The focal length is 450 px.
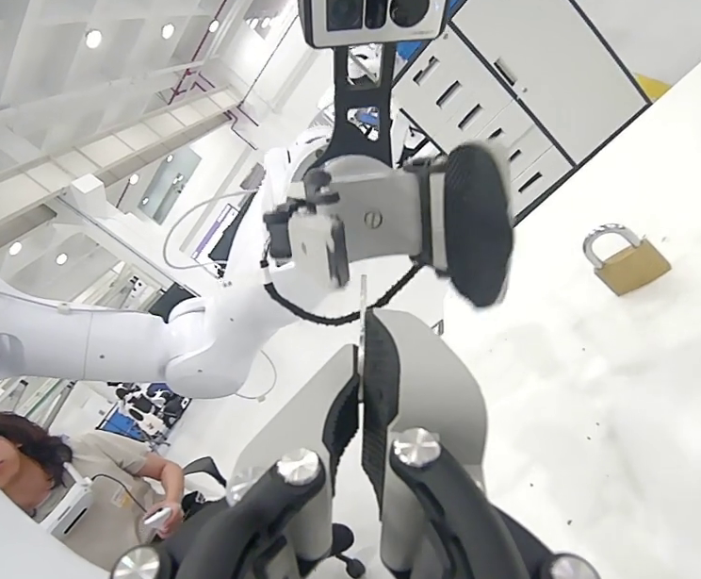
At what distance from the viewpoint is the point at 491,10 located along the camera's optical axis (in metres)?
1.723

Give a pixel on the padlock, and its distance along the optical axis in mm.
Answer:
[629, 264], 346 mm

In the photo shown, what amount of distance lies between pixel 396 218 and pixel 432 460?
0.140 meters

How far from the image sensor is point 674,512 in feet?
0.720

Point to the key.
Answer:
[364, 294]

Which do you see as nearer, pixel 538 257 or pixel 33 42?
pixel 538 257

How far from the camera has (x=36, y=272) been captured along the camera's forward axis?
4.849m

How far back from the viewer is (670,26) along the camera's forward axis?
228.2cm

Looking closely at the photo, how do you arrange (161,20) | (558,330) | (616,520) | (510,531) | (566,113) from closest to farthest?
(510,531)
(616,520)
(558,330)
(566,113)
(161,20)

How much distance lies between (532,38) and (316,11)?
74.24 inches

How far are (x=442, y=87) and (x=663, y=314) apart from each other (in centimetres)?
175.8

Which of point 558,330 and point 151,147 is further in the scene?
point 151,147

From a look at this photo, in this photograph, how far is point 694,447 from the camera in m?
0.234

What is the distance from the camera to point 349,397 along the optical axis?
104 mm

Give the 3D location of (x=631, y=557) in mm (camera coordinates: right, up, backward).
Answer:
(148, -138, -220)

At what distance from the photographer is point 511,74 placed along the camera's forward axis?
181.5 cm

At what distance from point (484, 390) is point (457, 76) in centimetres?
171.0

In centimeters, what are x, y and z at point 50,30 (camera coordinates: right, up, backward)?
(-245.4, 214.2, -370.4)

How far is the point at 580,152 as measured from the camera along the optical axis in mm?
1944
